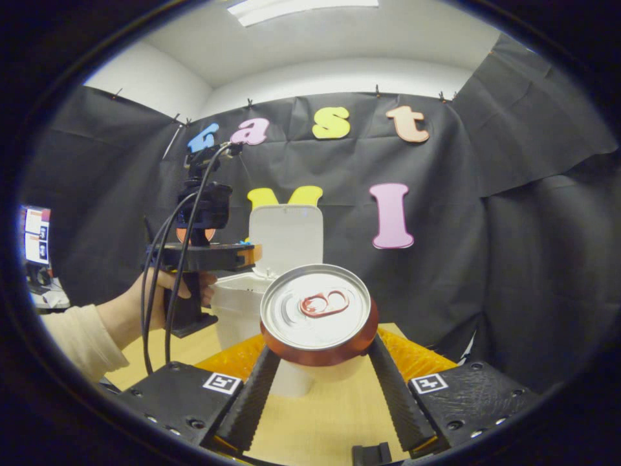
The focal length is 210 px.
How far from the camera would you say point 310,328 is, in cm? 9.3 centimeters
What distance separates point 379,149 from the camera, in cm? 84.1 centimeters
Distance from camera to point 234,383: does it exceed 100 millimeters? no
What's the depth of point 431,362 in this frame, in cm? 7.3 centimeters
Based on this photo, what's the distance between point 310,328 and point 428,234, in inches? 32.2 inches
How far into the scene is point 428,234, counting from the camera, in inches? 29.5 inches
